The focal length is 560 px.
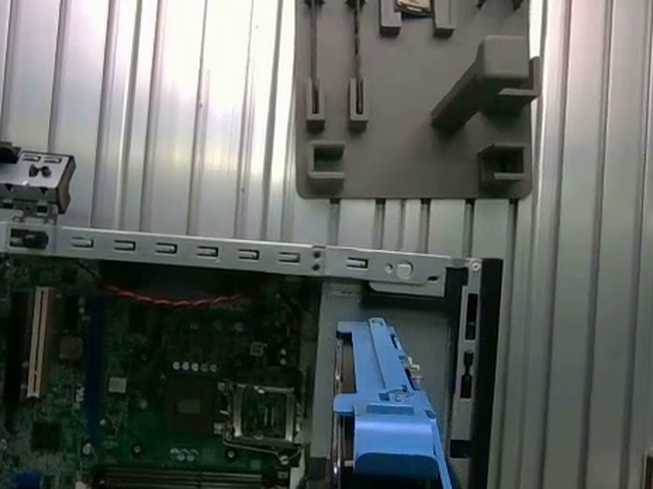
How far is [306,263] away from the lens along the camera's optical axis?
306 mm

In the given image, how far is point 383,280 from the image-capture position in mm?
308

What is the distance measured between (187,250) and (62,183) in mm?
104

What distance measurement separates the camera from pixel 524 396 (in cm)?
48.2

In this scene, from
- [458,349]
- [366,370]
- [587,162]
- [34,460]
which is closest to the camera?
[366,370]

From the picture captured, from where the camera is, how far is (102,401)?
447 mm

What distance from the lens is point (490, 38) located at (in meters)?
0.350

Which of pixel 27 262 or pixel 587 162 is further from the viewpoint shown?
pixel 587 162

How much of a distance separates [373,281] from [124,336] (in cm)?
24.2

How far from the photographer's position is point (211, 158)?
0.483m

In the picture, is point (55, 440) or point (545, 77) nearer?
point (55, 440)

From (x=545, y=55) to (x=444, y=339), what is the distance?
1.048 feet

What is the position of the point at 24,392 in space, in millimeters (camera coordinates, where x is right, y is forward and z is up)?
(-237, 440, -117)

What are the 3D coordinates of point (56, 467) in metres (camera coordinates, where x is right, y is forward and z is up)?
(-0.214, 0.443, -0.178)

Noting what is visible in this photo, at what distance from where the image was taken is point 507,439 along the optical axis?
0.478m

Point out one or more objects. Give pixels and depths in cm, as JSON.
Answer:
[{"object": "disk", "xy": [387, 436], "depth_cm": 11.4}]

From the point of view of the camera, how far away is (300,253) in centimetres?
30.6

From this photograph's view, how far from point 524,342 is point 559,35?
0.923 ft
